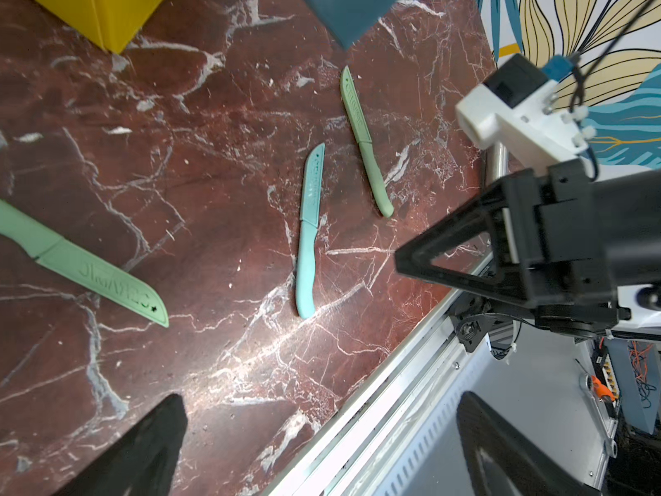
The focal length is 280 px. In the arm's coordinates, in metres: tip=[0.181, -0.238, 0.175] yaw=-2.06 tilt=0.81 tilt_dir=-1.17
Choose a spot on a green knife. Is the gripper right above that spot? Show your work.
Green knife: at (115, 286)
Going straight down, the gripper lands at: (212, 335)
Gap right in the picture ≈ -0.067 m
Gap up in the picture ≈ 0.038 m
Picture right, in the arm's axes = (cos(yaw), sin(yaw)) = (cos(-2.06), sin(-2.06)) = (-0.470, -0.883)
Picture up, in the arm's axes = (-sin(yaw), cos(yaw)) = (0.883, -0.470)
Move = gap right × picture right + gap up × picture up = -0.067 × (-0.470, -0.883) + 0.038 × (0.883, -0.470) = (0.065, 0.041) m
Target = tip + move = (0.181, -0.238) + (0.065, 0.041) = (0.246, -0.197) m
Length of the move = √(0.065² + 0.041²) = 0.077 m
Lined up (within 0.02 m)? 0.077 ≥ 0.02, so no
